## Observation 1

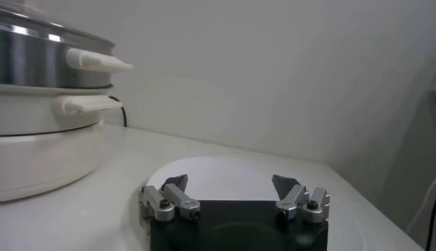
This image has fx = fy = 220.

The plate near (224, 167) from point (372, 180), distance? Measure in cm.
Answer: 51.5
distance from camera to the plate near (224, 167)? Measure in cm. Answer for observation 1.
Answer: 45.7
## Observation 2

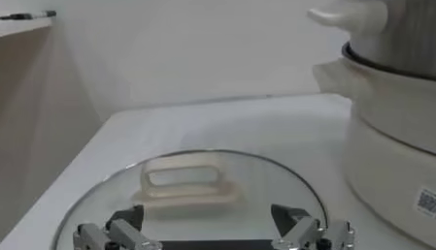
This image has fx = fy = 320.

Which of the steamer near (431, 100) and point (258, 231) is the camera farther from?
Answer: point (258, 231)
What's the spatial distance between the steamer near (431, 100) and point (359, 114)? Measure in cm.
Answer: 8.1
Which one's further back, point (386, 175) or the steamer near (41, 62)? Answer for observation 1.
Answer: point (386, 175)
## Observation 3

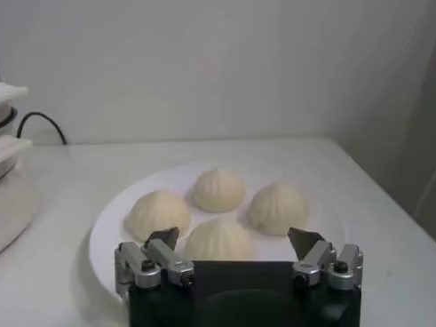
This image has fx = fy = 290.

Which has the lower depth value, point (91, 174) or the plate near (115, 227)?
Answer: plate near (115, 227)
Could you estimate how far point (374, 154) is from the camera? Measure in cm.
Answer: 66.1
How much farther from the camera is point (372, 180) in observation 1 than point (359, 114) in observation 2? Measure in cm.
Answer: 36.3
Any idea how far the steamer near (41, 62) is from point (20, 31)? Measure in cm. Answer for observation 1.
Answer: 3.3
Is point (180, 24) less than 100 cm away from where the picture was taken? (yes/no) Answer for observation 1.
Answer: Yes
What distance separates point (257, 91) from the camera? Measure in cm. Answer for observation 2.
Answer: 66.8
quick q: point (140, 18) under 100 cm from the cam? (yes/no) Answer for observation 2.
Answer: Yes
